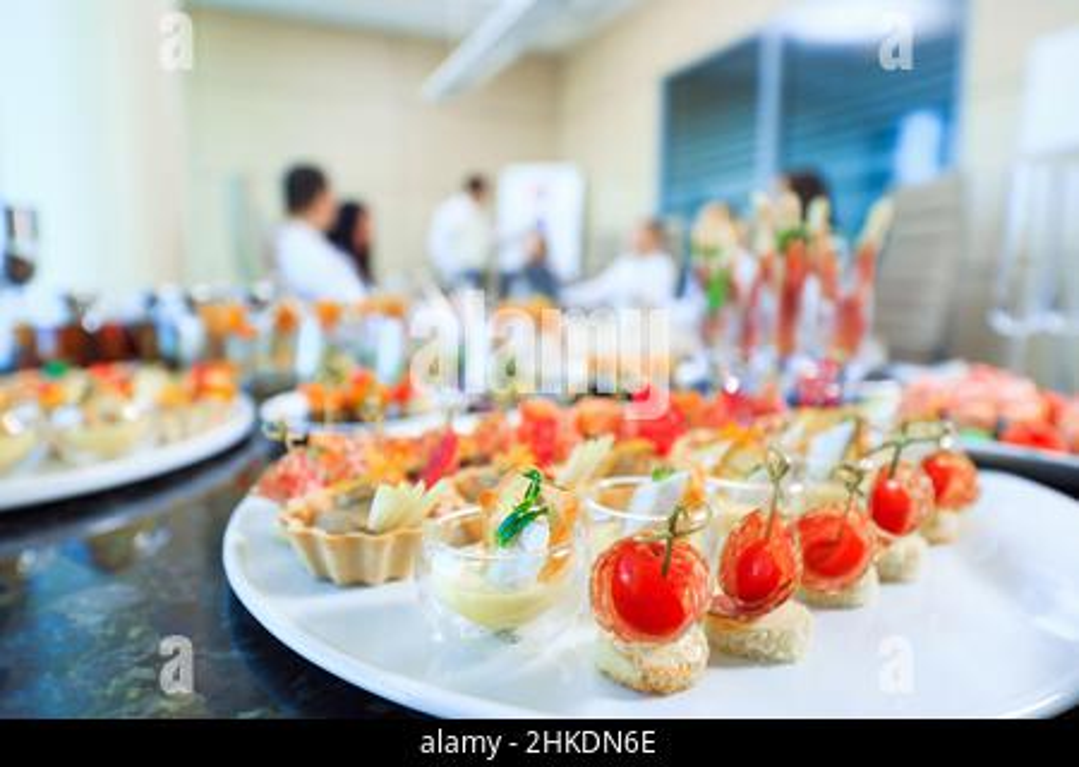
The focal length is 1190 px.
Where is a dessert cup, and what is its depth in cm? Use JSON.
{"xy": [495, 583], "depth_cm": 40.3}
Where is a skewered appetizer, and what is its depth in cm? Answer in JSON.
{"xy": [761, 586], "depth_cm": 40.8}
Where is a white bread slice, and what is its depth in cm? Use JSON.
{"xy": [653, 662], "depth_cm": 38.0}
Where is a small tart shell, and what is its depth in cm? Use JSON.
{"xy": [351, 552], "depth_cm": 46.1}
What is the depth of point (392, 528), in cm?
46.7
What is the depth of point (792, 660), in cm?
40.3
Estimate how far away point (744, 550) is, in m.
0.412
